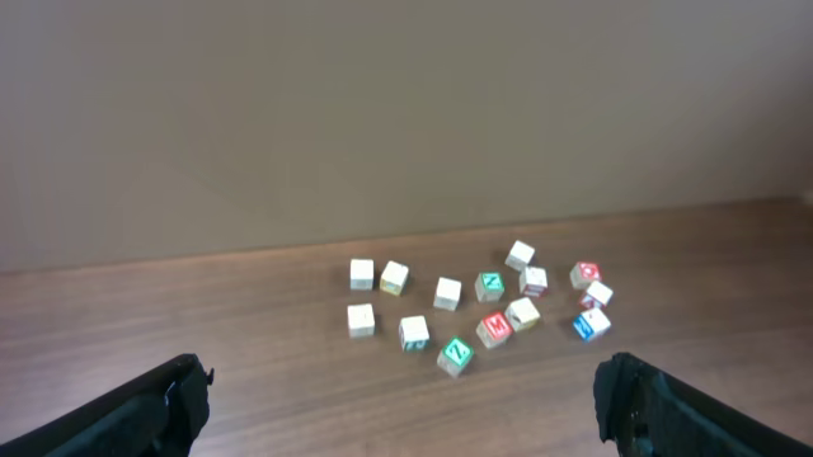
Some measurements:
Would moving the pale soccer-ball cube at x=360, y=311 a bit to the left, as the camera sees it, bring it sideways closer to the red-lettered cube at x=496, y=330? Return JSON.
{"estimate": "no"}
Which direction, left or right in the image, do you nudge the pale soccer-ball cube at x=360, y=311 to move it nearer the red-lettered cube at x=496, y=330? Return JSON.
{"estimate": "right"}
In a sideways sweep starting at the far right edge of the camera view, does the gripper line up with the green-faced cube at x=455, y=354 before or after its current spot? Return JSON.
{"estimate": "before"}
